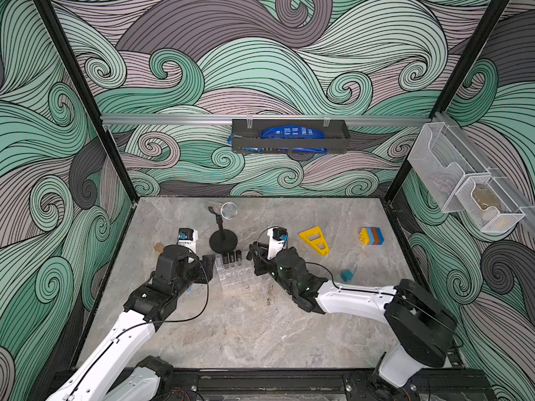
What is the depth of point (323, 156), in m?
1.13
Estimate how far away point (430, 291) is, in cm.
99.5
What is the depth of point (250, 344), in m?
0.83
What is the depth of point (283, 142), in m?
0.92
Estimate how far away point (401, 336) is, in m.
0.47
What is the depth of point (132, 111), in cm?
96.1
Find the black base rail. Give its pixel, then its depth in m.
(183, 384), 0.736 m
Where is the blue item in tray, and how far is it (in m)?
(285, 132), 0.945 m
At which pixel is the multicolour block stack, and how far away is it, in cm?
(367, 235), 106.5 cm
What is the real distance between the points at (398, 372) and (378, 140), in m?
0.82
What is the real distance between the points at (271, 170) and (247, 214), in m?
0.22
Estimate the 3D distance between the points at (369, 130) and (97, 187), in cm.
104.6
